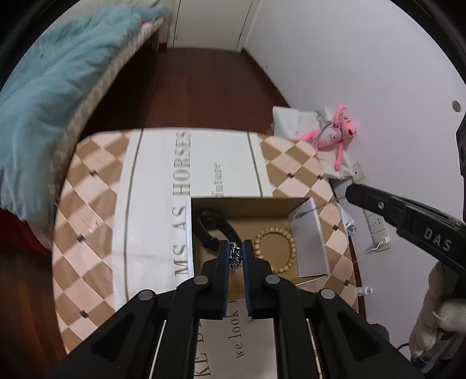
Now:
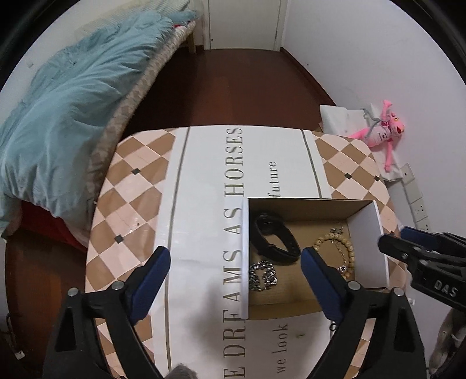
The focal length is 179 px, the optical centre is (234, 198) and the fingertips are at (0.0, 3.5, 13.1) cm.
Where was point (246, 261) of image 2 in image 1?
[190, 254]
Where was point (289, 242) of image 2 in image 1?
[232, 236]
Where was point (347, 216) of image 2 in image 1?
[288, 212]
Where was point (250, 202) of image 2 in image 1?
[192, 201]
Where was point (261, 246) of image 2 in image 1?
[206, 240]
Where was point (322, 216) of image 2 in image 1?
[263, 212]
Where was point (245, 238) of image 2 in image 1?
[189, 233]
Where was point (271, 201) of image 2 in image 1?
[211, 200]
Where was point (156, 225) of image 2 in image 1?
[113, 224]
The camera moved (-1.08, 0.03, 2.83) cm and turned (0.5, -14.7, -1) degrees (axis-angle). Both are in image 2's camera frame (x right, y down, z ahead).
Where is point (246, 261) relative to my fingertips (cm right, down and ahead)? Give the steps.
Same point in image 1: (190, 254)
Lens distortion: too large to triangulate
Depth: about 15.3 cm
Right of the camera: about 1.1 cm
Down from the camera: about 5.6 cm
From the fingertips = (right, down, depth) - fingertips = (1.1, 5.6, 15.3) - (0.0, 3.5, 13.1) = (1.1, 2.1, 2.2) cm
Between the fingers? no
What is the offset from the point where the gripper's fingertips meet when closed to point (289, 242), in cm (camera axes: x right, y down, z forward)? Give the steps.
Same point in image 1: (232, 236)
Lens distortion: too large to triangulate
Depth: about 22.1 cm
Right of the camera: about 7.3 cm
Down from the camera: about 5.8 cm
From the fingertips = (right, down, depth) - fingertips = (7.3, 5.8, 22.1) - (0.0, 3.5, 13.1) = (7.3, 2.3, 9.0) cm
Between the fingers? no
